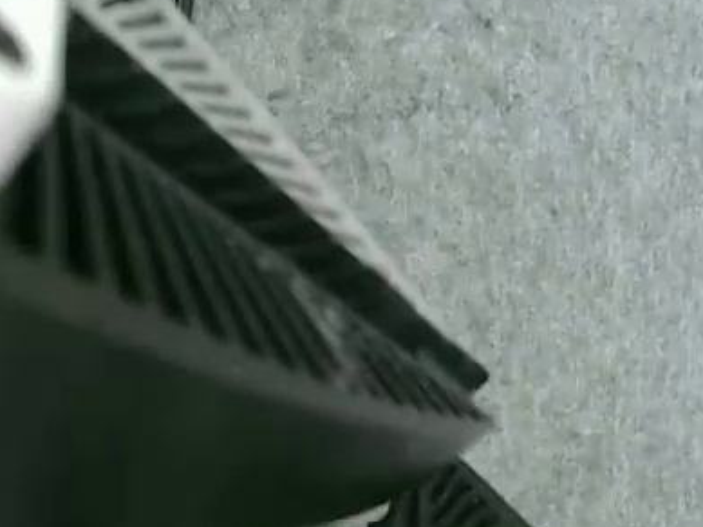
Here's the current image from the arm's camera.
Find the distance between the spot at pixel column 445, row 96 and the camera. Give it in millimetres. Roughly is fine. Digits only.
318

the spot at pixel column 557, row 365 or the spot at pixel column 94, row 69 nearer to camera
spot at pixel column 94, row 69

I'd like the distance from the camera to the spot at pixel column 562, row 351. Give it in millimetres. Roughly is fine. Digits only.
341

the depth at the spot at pixel column 497, row 401 (millimetres)? Roughly is fine. Digits only.
323

Need to know the nearer one: the spot at pixel column 633, row 264 or the spot at pixel column 380, row 141.
spot at pixel column 380, row 141

